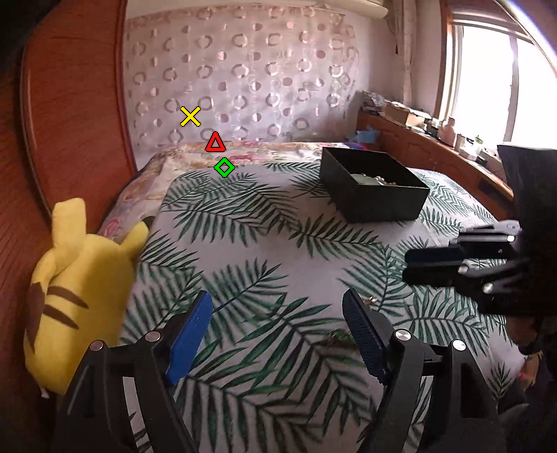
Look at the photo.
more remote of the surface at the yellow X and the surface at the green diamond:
The surface at the yellow X
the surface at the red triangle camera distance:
190.7 centimeters
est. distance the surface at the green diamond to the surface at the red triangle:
181.4 centimeters
